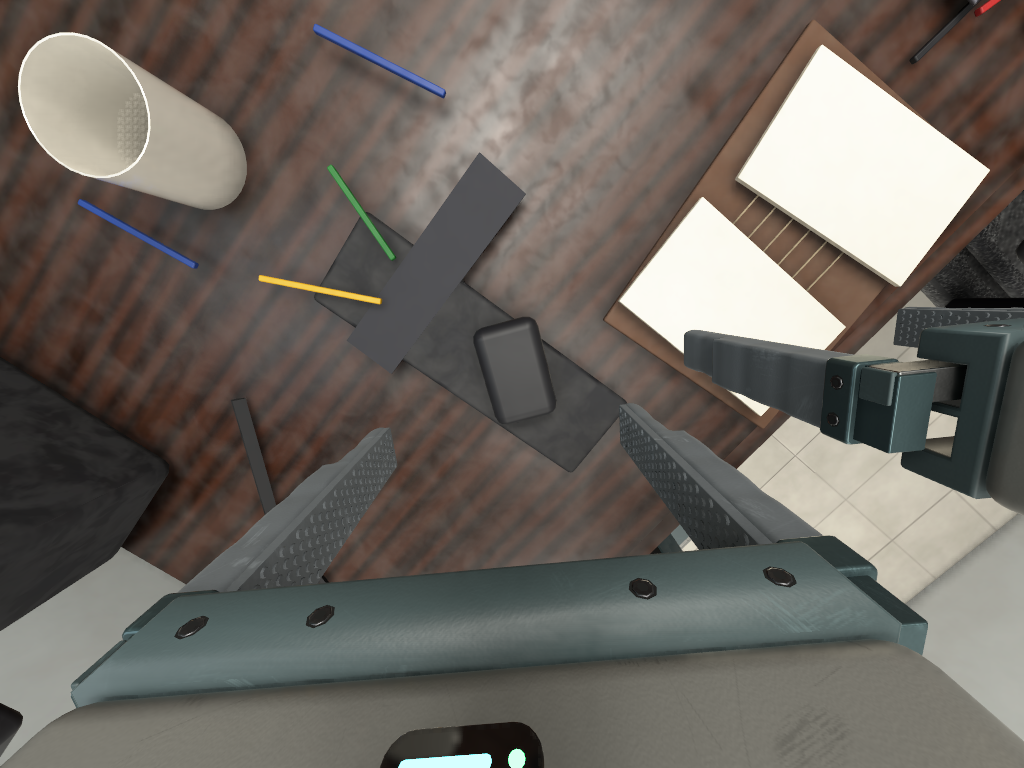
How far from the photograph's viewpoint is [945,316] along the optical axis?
0.211m

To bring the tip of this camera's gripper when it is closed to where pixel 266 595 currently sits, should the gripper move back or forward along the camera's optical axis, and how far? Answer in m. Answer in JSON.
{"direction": "back", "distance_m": 0.134}

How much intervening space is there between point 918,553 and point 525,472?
6.516 ft

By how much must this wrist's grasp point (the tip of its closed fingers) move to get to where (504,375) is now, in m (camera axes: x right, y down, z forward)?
(-0.007, -0.041, 0.273)

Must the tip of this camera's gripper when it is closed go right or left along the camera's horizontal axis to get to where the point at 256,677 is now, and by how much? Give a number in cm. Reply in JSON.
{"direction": "left", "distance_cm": 3.6}

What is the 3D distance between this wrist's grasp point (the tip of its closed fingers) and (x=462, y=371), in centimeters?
31.7

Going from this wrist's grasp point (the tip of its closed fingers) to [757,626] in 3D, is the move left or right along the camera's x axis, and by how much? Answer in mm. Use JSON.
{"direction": "right", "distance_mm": 41}

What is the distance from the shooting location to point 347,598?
0.227 feet

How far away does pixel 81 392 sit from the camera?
0.538 m

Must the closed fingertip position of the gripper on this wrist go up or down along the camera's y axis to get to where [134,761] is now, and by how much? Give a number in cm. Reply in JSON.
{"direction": "down", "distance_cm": 1.8}

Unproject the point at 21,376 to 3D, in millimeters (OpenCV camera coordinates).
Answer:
(-692, -11, 509)

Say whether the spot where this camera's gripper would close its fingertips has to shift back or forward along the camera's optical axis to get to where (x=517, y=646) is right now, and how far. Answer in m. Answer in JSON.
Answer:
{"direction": "back", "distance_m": 0.150}

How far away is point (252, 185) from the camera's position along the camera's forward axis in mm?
475

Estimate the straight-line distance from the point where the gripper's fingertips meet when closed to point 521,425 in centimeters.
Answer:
32.7

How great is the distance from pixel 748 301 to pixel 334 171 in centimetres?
55.6

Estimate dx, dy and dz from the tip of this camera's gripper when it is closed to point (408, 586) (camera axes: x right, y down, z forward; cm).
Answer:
(-1.7, 1.0, -13.5)

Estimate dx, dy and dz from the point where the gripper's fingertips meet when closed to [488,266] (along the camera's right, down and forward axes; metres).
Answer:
(-0.029, -0.192, 0.295)

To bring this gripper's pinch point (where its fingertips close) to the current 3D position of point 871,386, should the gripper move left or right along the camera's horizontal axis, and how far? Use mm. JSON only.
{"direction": "right", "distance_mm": 112}

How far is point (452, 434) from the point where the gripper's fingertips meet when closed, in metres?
0.365

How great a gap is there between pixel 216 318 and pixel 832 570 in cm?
66.8
